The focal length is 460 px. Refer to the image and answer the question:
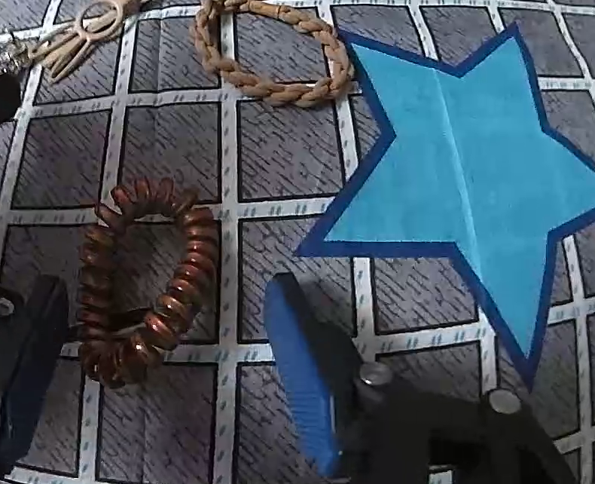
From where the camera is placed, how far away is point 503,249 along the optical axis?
0.14 metres

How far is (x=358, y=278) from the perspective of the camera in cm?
13.8

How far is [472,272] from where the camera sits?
14.0 centimetres

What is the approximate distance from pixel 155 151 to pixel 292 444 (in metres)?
0.10

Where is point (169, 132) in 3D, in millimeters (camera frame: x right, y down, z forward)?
(-42, -37, 148)

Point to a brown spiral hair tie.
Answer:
[147, 285]

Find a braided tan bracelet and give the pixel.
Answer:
(275, 51)

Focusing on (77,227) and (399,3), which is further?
(399,3)

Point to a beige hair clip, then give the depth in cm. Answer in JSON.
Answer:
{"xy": [94, 29], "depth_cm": 15.7}

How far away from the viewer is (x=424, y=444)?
0.234ft

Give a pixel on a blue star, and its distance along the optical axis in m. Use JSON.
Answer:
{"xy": [471, 168], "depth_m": 0.151}

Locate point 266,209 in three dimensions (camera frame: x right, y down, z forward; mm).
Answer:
(-10, -10, 142)

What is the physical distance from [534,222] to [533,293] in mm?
24

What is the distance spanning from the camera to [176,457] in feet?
0.39

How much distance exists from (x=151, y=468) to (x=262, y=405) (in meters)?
0.04

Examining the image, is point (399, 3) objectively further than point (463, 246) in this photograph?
Yes

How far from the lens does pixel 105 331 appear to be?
0.12 metres

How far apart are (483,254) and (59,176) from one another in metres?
0.14

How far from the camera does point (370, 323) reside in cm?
13.4

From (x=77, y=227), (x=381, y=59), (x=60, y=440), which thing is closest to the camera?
(x=60, y=440)

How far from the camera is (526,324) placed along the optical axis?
136mm
